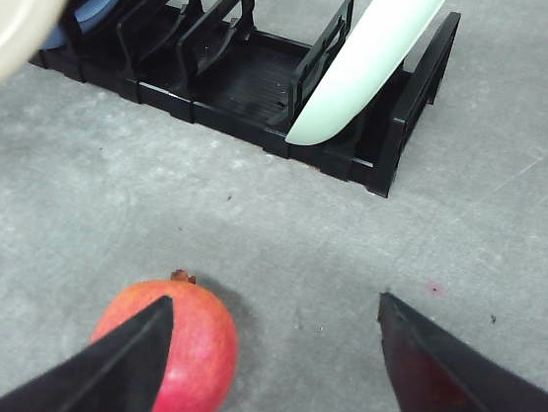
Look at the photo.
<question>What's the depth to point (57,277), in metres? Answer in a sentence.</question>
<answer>Measured from the camera, point (57,277) is 0.311 m away.</answer>
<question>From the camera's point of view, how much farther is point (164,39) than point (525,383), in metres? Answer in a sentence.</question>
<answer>The camera's distance to point (164,39) is greater than its distance to point (525,383) by 0.320 m.</answer>
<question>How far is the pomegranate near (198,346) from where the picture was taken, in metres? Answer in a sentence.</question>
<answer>The pomegranate near (198,346) lies at roughly 0.216 m from the camera.</answer>
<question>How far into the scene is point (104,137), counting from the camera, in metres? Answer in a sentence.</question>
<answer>Measured from the camera, point (104,137) is 0.379 m away.</answer>
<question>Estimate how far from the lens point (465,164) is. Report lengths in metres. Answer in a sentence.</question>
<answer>In this image, the depth of point (465,164) is roughly 0.340 m.</answer>
